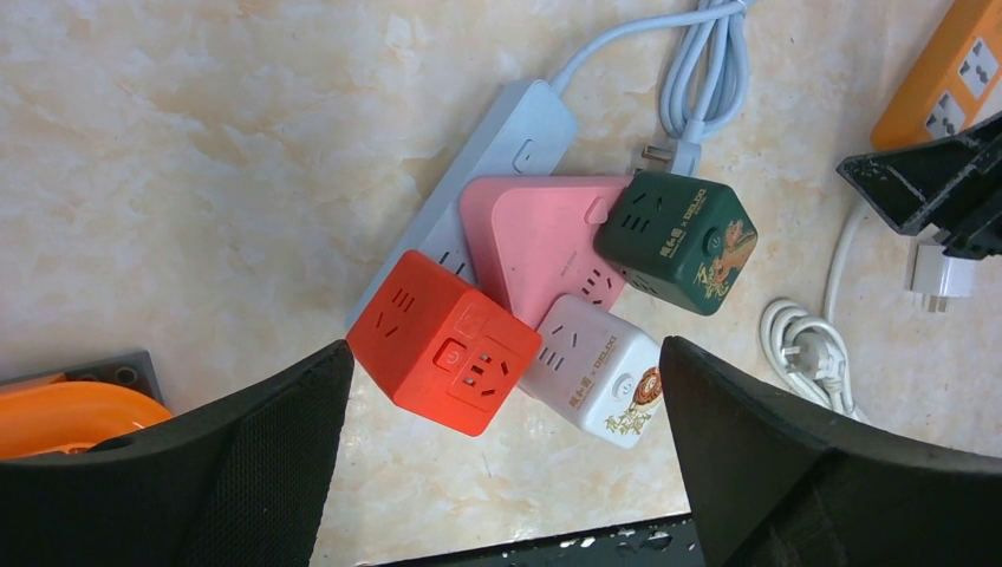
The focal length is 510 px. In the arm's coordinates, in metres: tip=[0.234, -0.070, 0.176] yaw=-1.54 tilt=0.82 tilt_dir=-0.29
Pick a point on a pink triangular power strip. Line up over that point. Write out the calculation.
Pink triangular power strip: at (533, 217)
Where the gripper would land: (455, 313)
Error right in the picture ≈ 0.048 m
Error up in the picture ≈ 0.042 m
Picture right, in the arm's axes = (cos(yaw), sin(yaw)) = (cos(-1.54), sin(-1.54)) = (0.031, -1.000)
Picture up, in the arm's axes = (-sin(yaw), cos(yaw)) = (1.000, 0.031)
Move = error right × picture right + error up × picture up = 0.048 × (0.031, -1.000) + 0.042 × (1.000, 0.031) = (0.043, -0.047) m
Target = tip + move = (0.234, -0.070) + (0.043, -0.047) = (0.277, -0.117) m
Length of the move = √(0.043² + (-0.047)²) = 0.064 m
Lined up before moving (within 0.02 m)? 0.064 ≥ 0.02, so no
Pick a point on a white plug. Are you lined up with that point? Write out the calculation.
White plug: at (593, 377)
Where the gripper would land: (455, 313)
Error right in the picture ≈ 0.068 m
Error up in the picture ≈ -0.034 m
Picture right, in the arm's axes = (cos(yaw), sin(yaw)) = (cos(-1.54), sin(-1.54)) = (0.031, -1.000)
Picture up, in the arm's axes = (-sin(yaw), cos(yaw)) = (1.000, 0.031)
Move = error right × picture right + error up × picture up = 0.068 × (0.031, -1.000) + (-0.034) × (1.000, 0.031) = (-0.032, -0.069) m
Target = tip + move = (0.234, -0.070) + (-0.032, -0.069) = (0.202, -0.139) m
Length of the move = √((-0.032)² + (-0.069)²) = 0.076 m
Lined up (within 0.02 m)? 0.076 ≥ 0.02, so no
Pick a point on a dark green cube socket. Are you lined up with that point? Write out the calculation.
Dark green cube socket: at (676, 239)
Where the gripper would land: (455, 313)
Error right in the picture ≈ 0.111 m
Error up in the picture ≈ 0.032 m
Picture right, in the arm's axes = (cos(yaw), sin(yaw)) = (cos(-1.54), sin(-1.54)) = (0.031, -1.000)
Picture up, in the arm's axes = (-sin(yaw), cos(yaw)) = (1.000, 0.031)
Move = error right × picture right + error up × picture up = 0.111 × (0.031, -1.000) + 0.032 × (1.000, 0.031) = (0.035, -0.110) m
Target = tip + move = (0.234, -0.070) + (0.035, -0.110) = (0.269, -0.180) m
Length of the move = √(0.035² + (-0.110)²) = 0.115 m
Lined up (within 0.02 m)? 0.115 ≥ 0.02, so no
